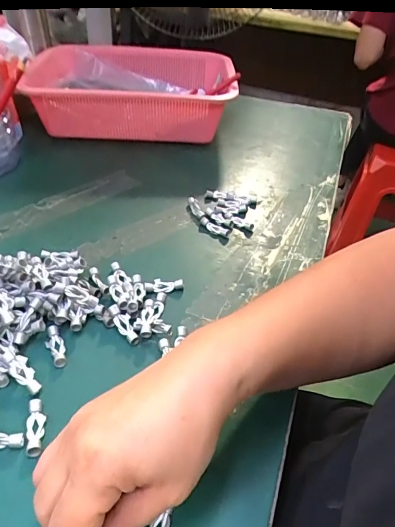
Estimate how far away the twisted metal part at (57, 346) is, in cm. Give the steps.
Opposite edges: (47, 327), (64, 366)
Actual size ≈ 3.4 cm
Size in pixels = sqrt((64 - 47)^2 + (366 - 327)^2) = 43 px
Focal length ≈ 420 px
Distance from the camera = focal length * actual size / size in pixels = 420 * 3.4 / 43 = 33.2 cm
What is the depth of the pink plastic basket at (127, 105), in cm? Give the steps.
Opposite edges: (16, 87), (237, 96)
Actual size ≈ 34.0 cm
Size in pixels = sqrt((237 - 16)^2 + (96 - 87)^2) = 221 px
Distance from the camera = focal length * actual size / size in pixels = 420 * 34.0 / 221 = 64.6 cm
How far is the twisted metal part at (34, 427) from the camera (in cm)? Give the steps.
Opposite edges: (39, 398), (31, 457)
Actual size ≈ 4.0 cm
Size in pixels = sqrt((39 - 31)^2 + (457 - 398)^2) = 60 px
Distance from the camera = focal length * actual size / size in pixels = 420 * 4.0 / 60 = 28.0 cm
